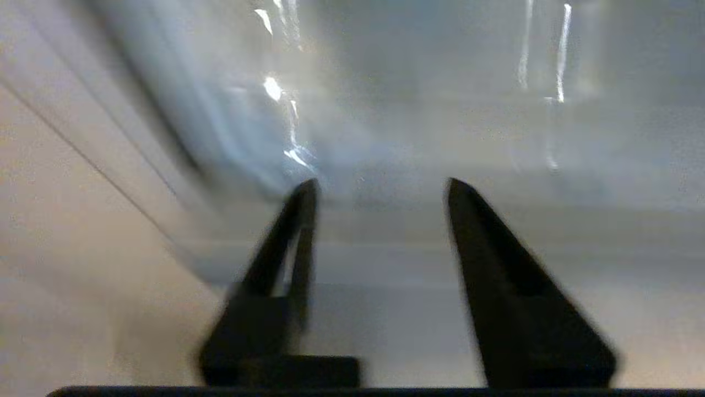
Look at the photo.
closest to lens, the point at (616, 96) or the point at (633, 236): The point at (616, 96).
the point at (605, 128) camera range: 20 cm.
spatial distance the point at (616, 96) to the point at (527, 103): 5 cm.
estimated depth of the point at (614, 175): 22 cm.
viewer distance to the point at (527, 103): 19 cm.
the point at (420, 89) distance from lens: 18 cm.
the point at (661, 83) distance from viewpoint: 20 cm.
